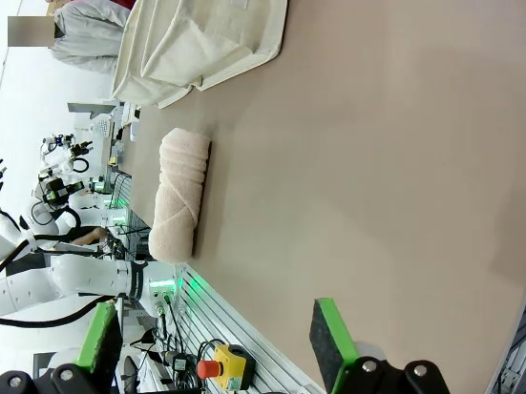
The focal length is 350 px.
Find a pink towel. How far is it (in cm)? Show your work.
Location: (178, 196)
Edges: (167, 261), (187, 131)
Apparent size = sqrt((187 - 167)^2 + (261 - 131)^2) = 132 px
Real size: about 21.1 cm
Depth = focal length * real size / apparent size = 350 * 21.1 / 132 = 55.9 cm
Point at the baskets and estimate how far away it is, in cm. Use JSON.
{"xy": [202, 33], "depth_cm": 34.7}
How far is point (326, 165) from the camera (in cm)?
30.2
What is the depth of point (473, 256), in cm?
17.0
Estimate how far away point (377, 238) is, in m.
0.245
